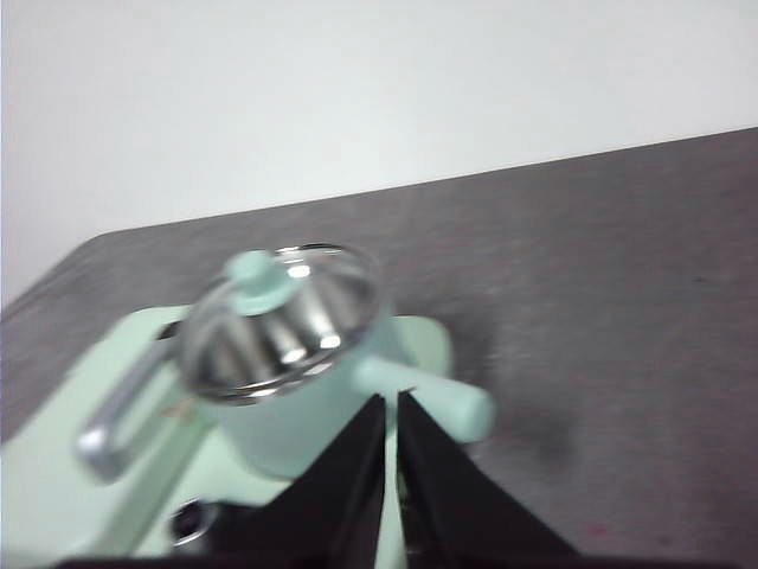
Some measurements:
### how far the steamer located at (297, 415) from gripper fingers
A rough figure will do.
22 cm.

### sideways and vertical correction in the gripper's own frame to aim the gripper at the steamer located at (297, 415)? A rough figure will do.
6 cm left and 12 cm down.

